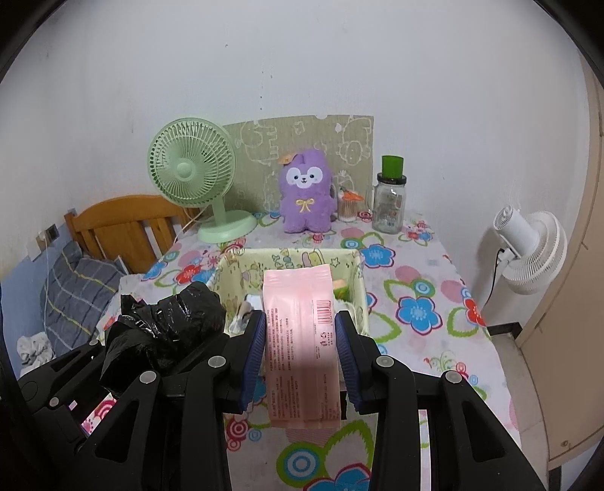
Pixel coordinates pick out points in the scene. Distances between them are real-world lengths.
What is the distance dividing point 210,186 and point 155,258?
625 mm

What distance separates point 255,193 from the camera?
0.683 metres

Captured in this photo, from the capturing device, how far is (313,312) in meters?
0.120

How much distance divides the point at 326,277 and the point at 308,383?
0.058 metres

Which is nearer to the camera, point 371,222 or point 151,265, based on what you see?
point 371,222

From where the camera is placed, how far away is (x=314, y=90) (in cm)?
49.2

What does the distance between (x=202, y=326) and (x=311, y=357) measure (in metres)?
0.060

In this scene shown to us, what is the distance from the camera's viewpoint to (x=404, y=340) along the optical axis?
0.297 meters

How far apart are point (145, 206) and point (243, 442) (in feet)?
2.698

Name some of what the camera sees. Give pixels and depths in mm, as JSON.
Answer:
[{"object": "yellow fabric bin", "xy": [362, 287], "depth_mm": 257}, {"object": "pink wipes pack", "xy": [300, 340], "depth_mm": 114}]

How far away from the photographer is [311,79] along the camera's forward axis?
0.475 metres

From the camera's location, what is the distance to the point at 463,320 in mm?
304

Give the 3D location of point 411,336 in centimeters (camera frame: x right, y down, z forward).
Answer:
(16.3, 11.3, 30.0)

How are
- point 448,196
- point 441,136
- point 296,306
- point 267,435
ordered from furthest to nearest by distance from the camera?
point 448,196, point 441,136, point 267,435, point 296,306

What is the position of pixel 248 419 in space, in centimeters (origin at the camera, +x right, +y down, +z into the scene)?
(-6.1, 18.9, 22.3)

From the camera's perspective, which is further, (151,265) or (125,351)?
(151,265)

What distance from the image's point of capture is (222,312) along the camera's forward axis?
0.130 metres

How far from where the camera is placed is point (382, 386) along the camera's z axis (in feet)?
0.224
